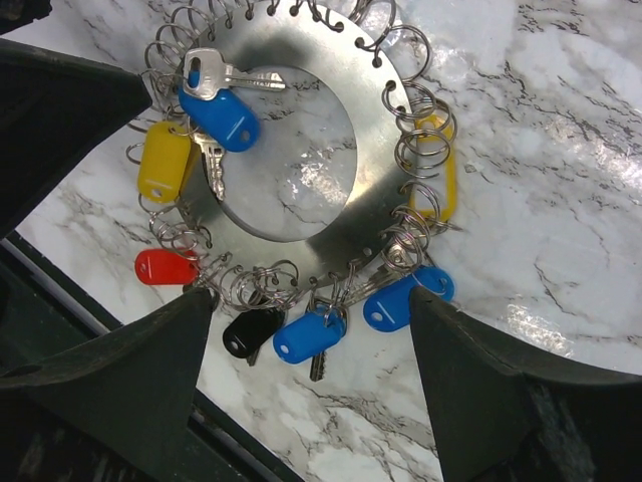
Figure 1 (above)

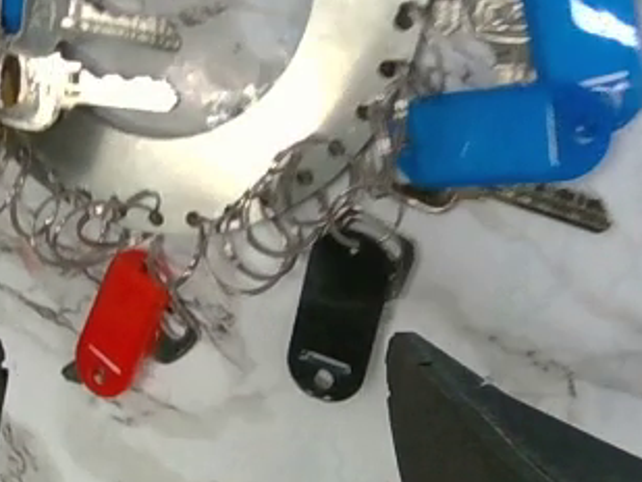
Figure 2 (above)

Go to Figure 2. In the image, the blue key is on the right.
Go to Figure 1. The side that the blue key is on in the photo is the left.
